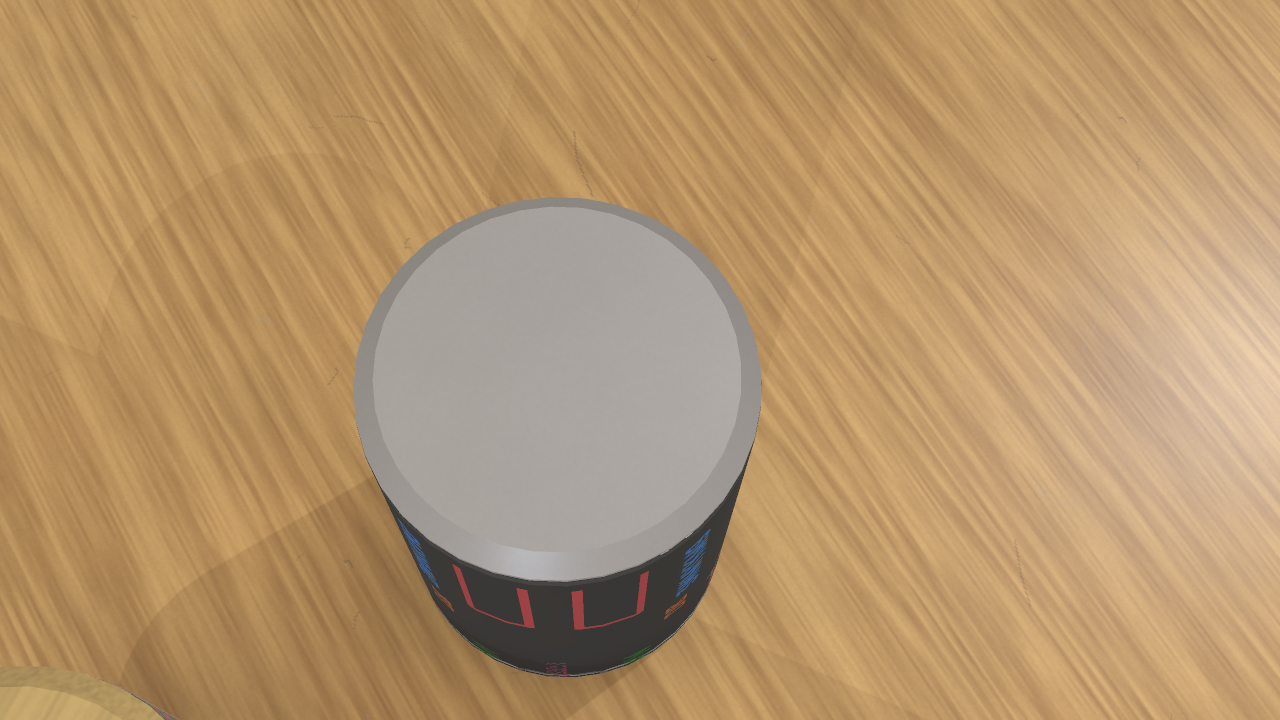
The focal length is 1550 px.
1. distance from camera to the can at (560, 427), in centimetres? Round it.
27 centimeters
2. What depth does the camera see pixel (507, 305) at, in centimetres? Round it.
28 centimeters
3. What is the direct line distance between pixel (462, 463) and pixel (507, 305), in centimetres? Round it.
3 centimeters
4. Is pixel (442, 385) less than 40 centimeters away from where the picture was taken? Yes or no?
yes
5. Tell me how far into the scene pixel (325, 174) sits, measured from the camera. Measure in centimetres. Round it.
41 centimeters
